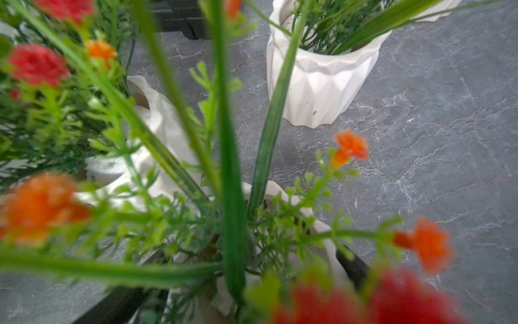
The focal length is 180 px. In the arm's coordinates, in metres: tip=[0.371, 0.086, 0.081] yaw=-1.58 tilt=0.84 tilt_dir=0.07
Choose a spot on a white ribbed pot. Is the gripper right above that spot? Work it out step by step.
White ribbed pot: pixel (328, 78)
Going straight down, the gripper lands at: (263, 250)
Gap right in the image ≈ 0.052 m
Gap up in the image ≈ 0.109 m
Image right, in the arm's axes = (cos(yaw), sin(yaw)) = (cos(-1.58), sin(-1.58)) = (-0.009, -1.000)
Image up, in the arm's axes = (-sin(yaw), cos(yaw)) = (1.000, -0.009)
Move = gap right × image right + gap up × image up = 0.052 × (-0.009, -1.000) + 0.109 × (1.000, -0.009) = (0.109, -0.053) m
New position = tip + move = (0.371, 0.086) + (0.109, -0.053) = (0.480, 0.033) m
Length of the move = √(0.109² + (-0.053)²) = 0.121 m
Lined up (within 0.02 m)? 0.121 ≥ 0.02, so no
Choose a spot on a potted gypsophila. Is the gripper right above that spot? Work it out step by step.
Potted gypsophila: pixel (348, 27)
Going straight down, the gripper lands at: (263, 250)
Gap right in the image ≈ 0.059 m
Gap up in the image ≈ 0.123 m
Image right, in the arm's axes = (cos(yaw), sin(yaw)) = (cos(-1.58), sin(-1.58)) = (-0.009, -1.000)
Image up, in the arm's axes = (-sin(yaw), cos(yaw)) = (1.000, -0.009)
Move = gap right × image right + gap up × image up = 0.059 × (-0.009, -1.000) + 0.123 × (1.000, -0.009) = (0.122, -0.060) m
New position = tip + move = (0.371, 0.086) + (0.122, -0.060) = (0.493, 0.026) m
Length of the move = √(0.122² + (-0.060)²) = 0.136 m
Lined up (within 0.02 m)? 0.136 ≥ 0.02, so no
